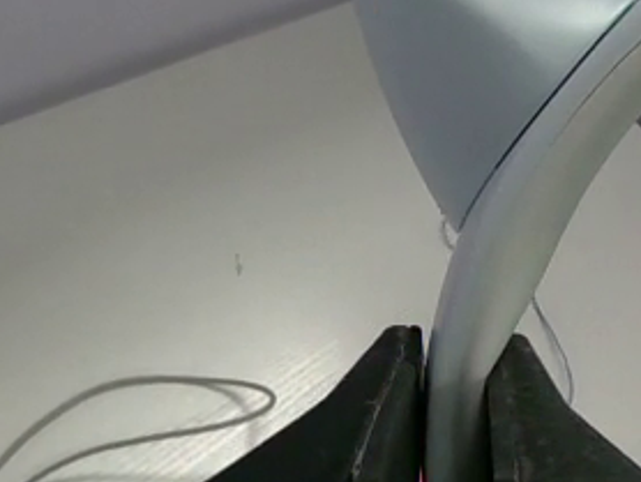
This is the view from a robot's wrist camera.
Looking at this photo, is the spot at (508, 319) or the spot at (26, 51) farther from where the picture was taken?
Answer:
The spot at (26, 51).
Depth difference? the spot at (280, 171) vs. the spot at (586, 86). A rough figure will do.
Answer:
Approximately 66 cm.
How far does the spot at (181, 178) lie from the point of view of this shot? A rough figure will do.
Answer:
Approximately 75 cm.
